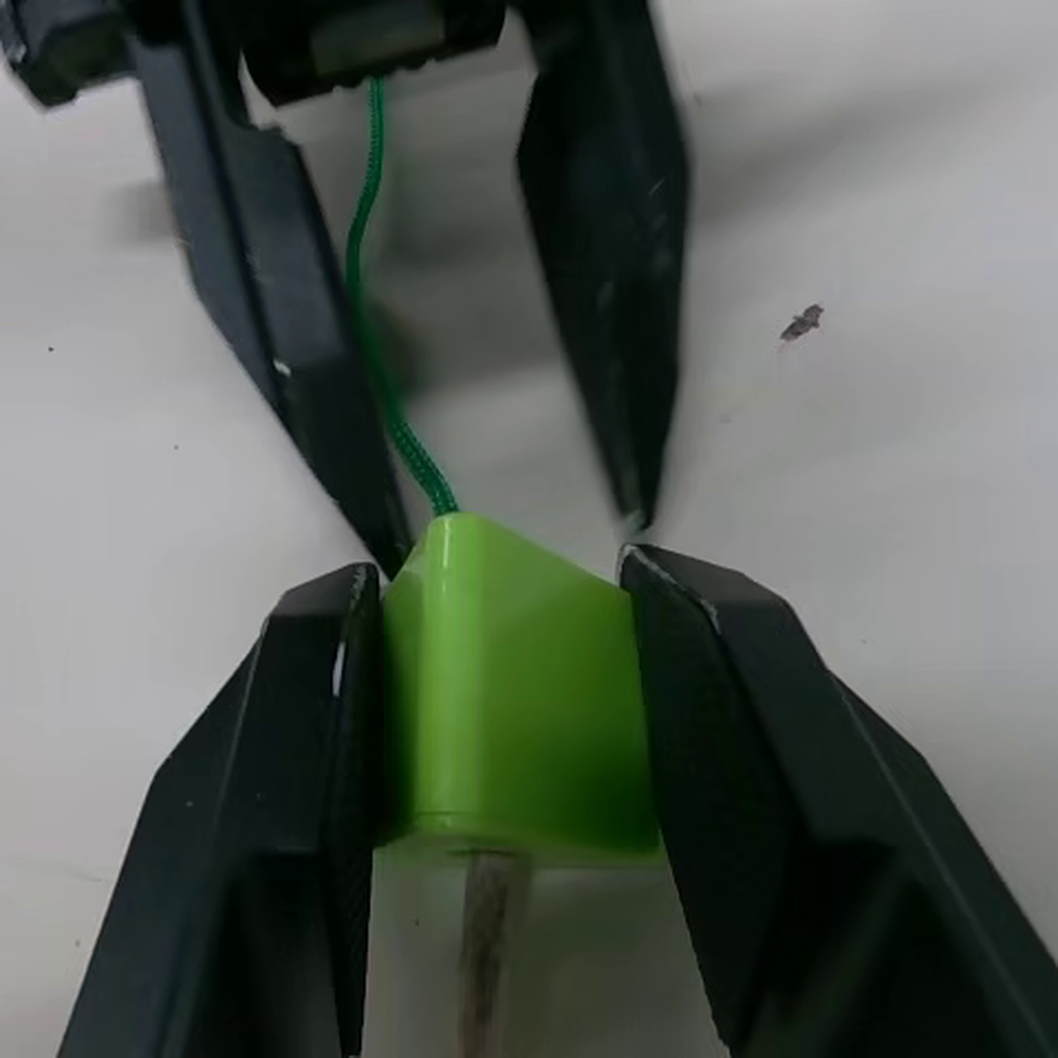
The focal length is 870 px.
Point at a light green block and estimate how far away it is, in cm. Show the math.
Position in the image: (508, 695)
Edges: (520, 535), (523, 853)
Size in the image = sqrt((523 - 520)^2 + (853 - 535)^2) = 318 px
True size: about 3.0 cm
Distance = focal length * true size / size in the image = 870 * 3.0 / 318 = 8.2 cm
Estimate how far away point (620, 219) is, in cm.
9.8
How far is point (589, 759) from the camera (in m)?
0.080
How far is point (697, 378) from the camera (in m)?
0.109
